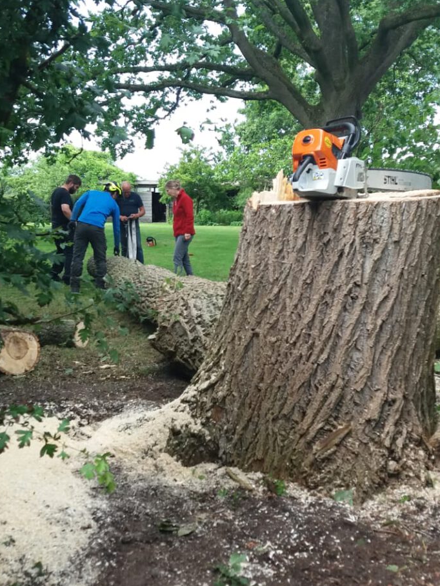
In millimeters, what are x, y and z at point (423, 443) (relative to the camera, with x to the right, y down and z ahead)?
(1009, 741, 3398)

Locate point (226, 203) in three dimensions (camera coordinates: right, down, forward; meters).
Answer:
(0.29, -4.27, 31.96)

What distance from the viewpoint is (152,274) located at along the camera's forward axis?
810 cm

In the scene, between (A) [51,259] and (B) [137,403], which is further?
(B) [137,403]

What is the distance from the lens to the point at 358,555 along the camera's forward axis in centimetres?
282

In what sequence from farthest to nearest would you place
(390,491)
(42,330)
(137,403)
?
1. (42,330)
2. (137,403)
3. (390,491)

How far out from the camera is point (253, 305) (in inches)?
143

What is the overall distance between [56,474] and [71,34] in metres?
2.22

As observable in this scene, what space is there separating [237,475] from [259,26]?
1263cm

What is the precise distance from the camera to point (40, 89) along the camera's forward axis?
248 centimetres

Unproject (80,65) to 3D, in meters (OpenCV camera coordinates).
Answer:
(-0.59, -0.96, 2.82)

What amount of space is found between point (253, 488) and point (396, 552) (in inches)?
31.5

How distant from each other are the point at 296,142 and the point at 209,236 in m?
18.1

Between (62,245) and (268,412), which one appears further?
(268,412)

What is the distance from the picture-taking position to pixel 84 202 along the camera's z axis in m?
8.05

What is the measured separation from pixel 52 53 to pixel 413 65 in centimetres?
1522

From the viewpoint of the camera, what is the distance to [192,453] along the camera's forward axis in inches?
148

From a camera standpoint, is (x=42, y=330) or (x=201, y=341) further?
(x=42, y=330)

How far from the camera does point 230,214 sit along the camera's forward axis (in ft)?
101

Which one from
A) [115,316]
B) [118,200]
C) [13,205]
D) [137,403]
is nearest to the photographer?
[13,205]

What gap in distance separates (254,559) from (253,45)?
12.5 meters

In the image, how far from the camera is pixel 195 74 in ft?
46.2

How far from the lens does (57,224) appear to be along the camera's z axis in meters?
8.61
